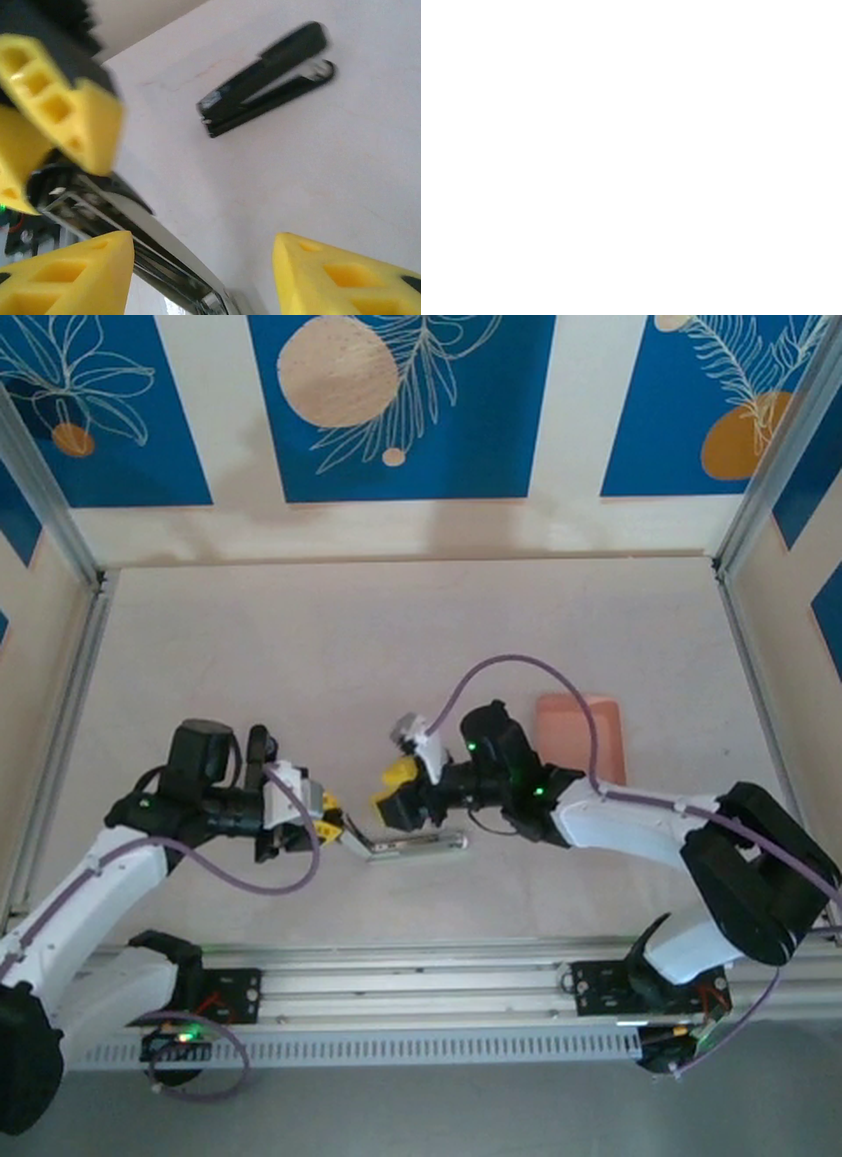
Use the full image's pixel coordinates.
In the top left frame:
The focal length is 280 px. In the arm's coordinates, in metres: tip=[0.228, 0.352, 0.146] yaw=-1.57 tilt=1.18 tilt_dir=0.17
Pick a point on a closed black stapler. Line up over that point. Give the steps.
Closed black stapler: at (268, 76)
Spot straight below the gripper: (275, 308)
Gap right in the picture ≈ 0.032 m (measured in the arm's xy plane; from this camera angle, the point appears left of the landing spot)
Gap up in the picture ≈ 0.193 m
Picture right, in the arm's axes = (cos(yaw), sin(yaw)) = (cos(-1.57), sin(-1.57)) = (0.001, -1.000)
Picture up, in the arm's axes = (-sin(yaw), cos(yaw)) = (1.000, 0.001)
Move = gap right * picture right + gap up * picture up = 0.032 * (0.001, -1.000) + 0.193 * (1.000, 0.001) = (0.193, -0.032) m
Goal = tip + move = (0.228, 0.352) + (0.193, -0.032) = (0.421, 0.320) m
Distance to move = sqrt(0.193^2 + (-0.032)^2) = 0.196 m
Already lined up (within 0.02 m)? 0.196 >= 0.02, so no
